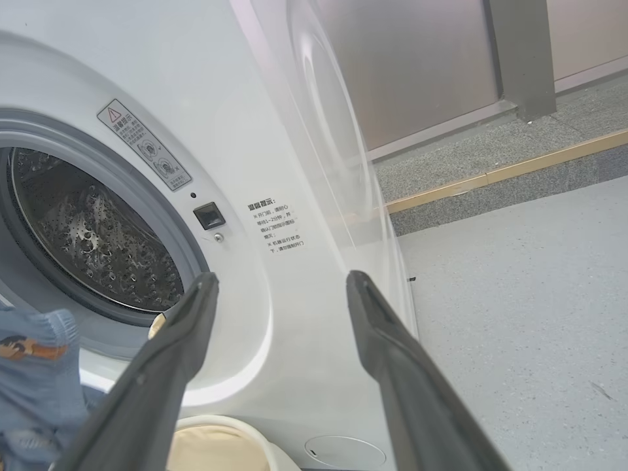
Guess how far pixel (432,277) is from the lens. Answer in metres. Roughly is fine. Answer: 0.79m from the camera.
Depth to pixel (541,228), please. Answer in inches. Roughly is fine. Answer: Looks like 31in.
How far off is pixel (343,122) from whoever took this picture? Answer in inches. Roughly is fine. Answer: It's roughly 17in from the lens.
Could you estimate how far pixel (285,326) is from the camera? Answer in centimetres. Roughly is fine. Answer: I'd estimate 31cm.
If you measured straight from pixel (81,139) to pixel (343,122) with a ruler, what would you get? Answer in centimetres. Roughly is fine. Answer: Estimated: 30cm.
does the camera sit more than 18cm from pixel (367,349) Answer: nope
